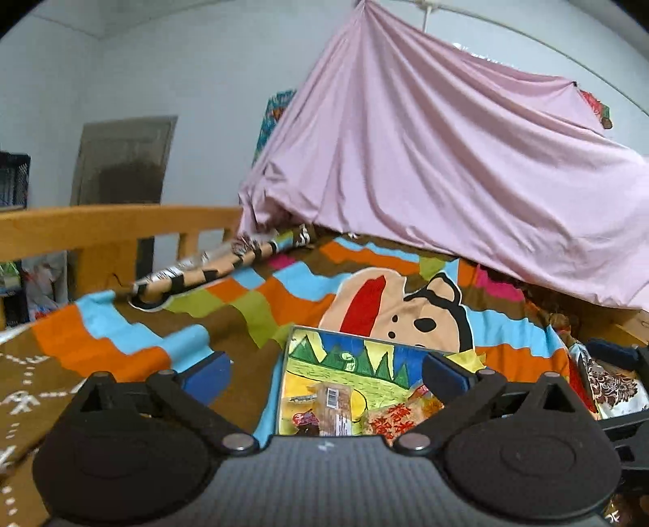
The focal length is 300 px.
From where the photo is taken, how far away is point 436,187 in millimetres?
752

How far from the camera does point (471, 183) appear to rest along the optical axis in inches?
27.94

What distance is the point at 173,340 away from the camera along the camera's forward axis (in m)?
0.270

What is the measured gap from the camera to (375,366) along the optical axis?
0.454 m

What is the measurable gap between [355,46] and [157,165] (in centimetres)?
101.6

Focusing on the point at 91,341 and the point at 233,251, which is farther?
the point at 233,251

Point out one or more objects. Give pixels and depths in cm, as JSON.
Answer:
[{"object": "dark snack packet", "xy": [304, 420], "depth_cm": 29.8}, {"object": "striped roll", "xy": [203, 276], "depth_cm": 45.7}, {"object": "wooden bed rail", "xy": [102, 223], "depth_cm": 33.2}, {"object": "barcode", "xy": [335, 405], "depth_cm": 32.7}, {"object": "shallow box", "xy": [348, 339], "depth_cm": 46.8}, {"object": "bedspread", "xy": [227, 308], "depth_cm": 36.4}]

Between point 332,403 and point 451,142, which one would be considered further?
point 451,142

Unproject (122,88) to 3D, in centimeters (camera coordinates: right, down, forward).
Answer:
(-118.0, -110.6, 116.8)

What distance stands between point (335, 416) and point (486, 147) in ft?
2.505

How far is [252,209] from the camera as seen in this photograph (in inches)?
30.43

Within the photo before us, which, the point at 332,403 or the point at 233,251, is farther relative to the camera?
the point at 233,251

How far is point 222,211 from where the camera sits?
667mm

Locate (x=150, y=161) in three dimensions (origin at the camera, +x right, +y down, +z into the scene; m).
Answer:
(-0.856, -0.577, 1.199)

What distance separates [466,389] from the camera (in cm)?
9.2

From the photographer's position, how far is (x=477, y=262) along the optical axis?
0.674 meters

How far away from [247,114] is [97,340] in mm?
1096

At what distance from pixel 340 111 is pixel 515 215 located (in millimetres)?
617
